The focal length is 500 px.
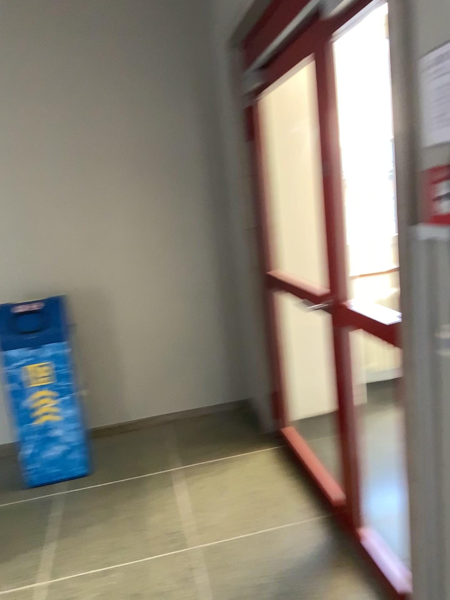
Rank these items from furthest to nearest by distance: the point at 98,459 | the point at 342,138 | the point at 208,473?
1. the point at 98,459
2. the point at 208,473
3. the point at 342,138

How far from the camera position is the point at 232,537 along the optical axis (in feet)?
7.60

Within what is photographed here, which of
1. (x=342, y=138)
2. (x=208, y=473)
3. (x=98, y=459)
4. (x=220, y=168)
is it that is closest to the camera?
(x=342, y=138)

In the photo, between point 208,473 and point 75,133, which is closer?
point 208,473

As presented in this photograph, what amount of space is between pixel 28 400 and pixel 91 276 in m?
0.92

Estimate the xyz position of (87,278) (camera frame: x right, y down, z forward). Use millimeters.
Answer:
(-937, -130, 3367)

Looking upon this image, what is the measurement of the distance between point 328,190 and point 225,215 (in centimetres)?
160

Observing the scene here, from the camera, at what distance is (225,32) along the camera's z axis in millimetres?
3143

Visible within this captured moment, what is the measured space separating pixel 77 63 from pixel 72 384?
6.48 ft

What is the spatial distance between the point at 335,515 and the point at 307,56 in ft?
6.74

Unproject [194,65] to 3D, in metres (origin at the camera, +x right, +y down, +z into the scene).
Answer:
(-0.20, -1.52, 3.26)

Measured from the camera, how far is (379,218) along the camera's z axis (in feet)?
13.1

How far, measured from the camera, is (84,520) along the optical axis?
256 centimetres

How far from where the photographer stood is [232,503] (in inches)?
101

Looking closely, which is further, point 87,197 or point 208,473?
point 87,197

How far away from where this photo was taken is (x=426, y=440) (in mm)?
1367

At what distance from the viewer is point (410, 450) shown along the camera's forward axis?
1.43 meters

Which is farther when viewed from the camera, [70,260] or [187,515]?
[70,260]

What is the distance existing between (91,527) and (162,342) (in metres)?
1.35

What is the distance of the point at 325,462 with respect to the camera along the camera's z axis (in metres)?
2.85

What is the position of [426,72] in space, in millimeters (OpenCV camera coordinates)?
(468, -526, 1166)

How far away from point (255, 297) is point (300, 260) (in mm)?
379

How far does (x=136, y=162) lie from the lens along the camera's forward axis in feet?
10.8
